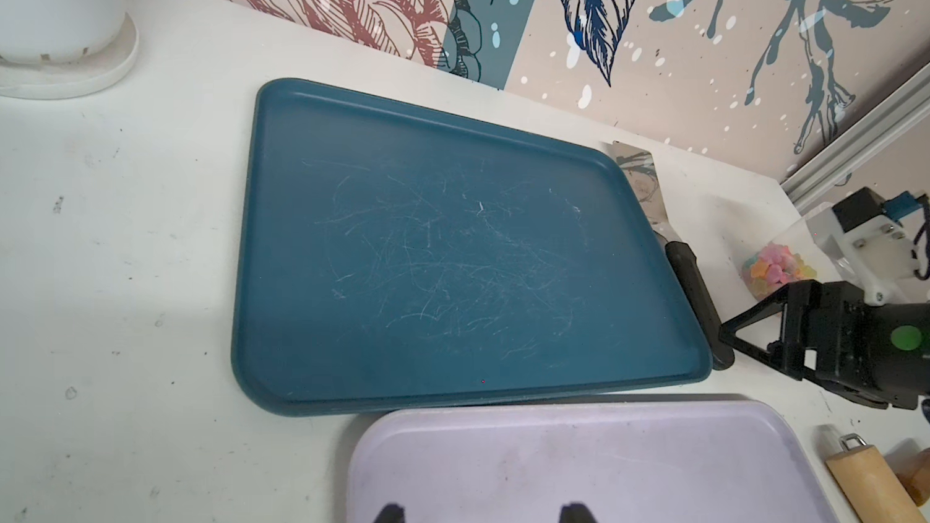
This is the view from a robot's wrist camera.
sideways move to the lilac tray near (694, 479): right: 158 mm
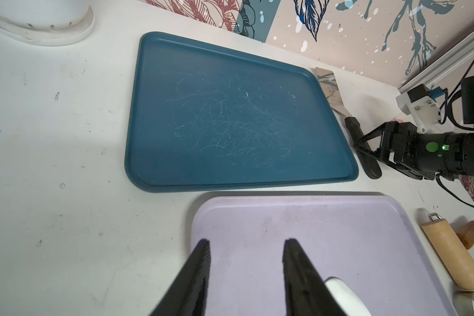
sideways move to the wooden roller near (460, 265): right: 347 mm
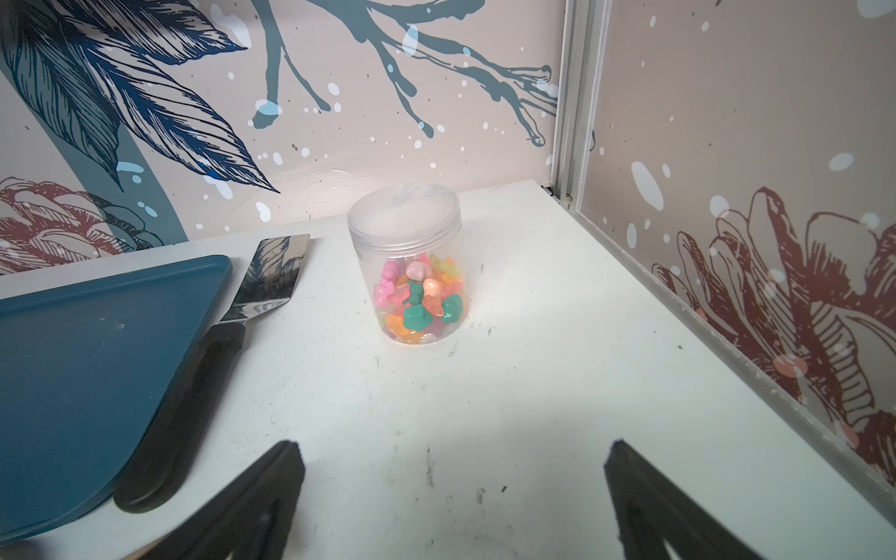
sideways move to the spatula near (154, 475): left: 181 mm
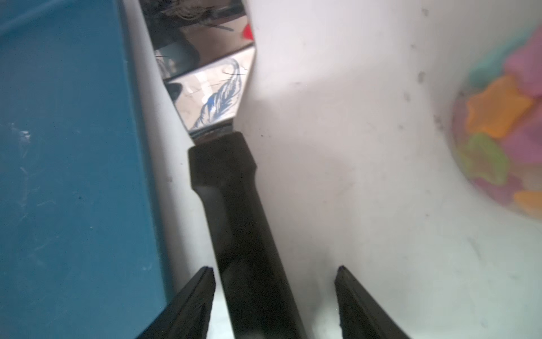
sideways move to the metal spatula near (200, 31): left: 42 mm
